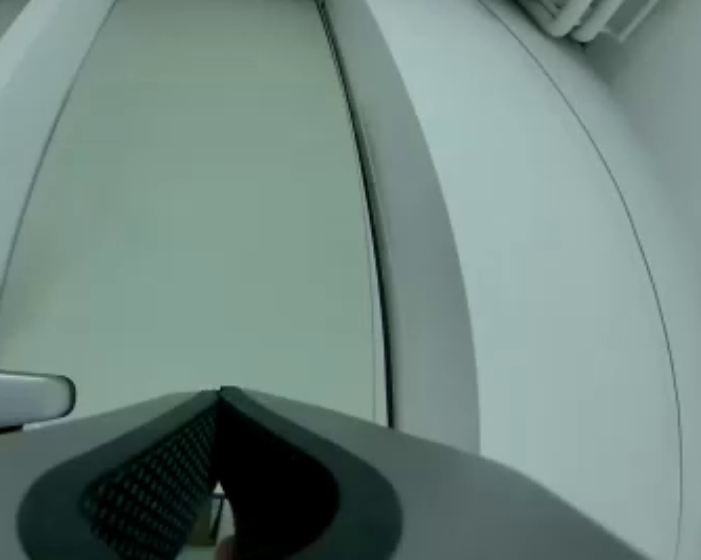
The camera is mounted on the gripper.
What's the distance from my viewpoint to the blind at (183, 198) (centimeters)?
54.3

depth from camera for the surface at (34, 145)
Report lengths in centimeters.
39.8

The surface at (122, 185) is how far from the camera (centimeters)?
49.5

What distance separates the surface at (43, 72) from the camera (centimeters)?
37.7

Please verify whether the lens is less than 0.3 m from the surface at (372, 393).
Nope.

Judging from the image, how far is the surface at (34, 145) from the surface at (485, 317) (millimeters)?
902

